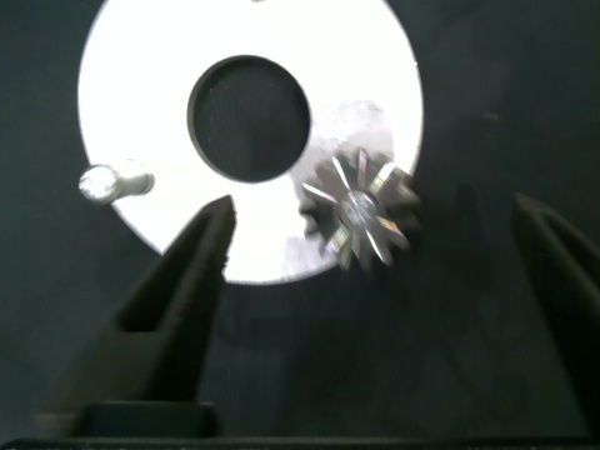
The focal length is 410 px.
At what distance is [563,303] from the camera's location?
3.55 inches

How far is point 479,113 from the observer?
161 mm

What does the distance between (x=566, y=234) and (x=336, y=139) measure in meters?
0.09

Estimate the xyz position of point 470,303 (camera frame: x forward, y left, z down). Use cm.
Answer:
(17.9, -7.8, 3.6)

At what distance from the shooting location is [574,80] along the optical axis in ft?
0.50

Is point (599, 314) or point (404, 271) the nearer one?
point (599, 314)

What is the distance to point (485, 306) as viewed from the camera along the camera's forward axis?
0.18m

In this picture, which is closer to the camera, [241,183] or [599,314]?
[599,314]

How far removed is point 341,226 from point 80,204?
0.405 ft

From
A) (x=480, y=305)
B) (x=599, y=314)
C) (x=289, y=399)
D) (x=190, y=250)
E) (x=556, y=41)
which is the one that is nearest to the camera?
(x=599, y=314)

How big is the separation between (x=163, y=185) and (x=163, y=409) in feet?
0.41

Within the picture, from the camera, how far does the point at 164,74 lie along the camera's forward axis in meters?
0.17

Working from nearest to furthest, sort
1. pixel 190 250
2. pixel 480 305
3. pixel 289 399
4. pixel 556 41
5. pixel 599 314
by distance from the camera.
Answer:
pixel 599 314
pixel 190 250
pixel 556 41
pixel 480 305
pixel 289 399

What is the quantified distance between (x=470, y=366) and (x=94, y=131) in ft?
0.64

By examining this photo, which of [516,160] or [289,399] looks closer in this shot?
[516,160]

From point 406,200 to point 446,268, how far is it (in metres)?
0.05

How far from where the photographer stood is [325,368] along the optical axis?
195 millimetres

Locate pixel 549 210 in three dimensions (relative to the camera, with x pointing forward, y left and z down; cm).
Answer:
(10.6, -6.9, -0.4)

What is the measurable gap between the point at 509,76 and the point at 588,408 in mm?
127

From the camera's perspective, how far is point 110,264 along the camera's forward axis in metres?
0.20

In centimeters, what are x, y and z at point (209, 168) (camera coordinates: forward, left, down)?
(17.2, 3.7, -2.4)

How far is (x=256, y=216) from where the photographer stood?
17.4cm

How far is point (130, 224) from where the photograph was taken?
0.18 m
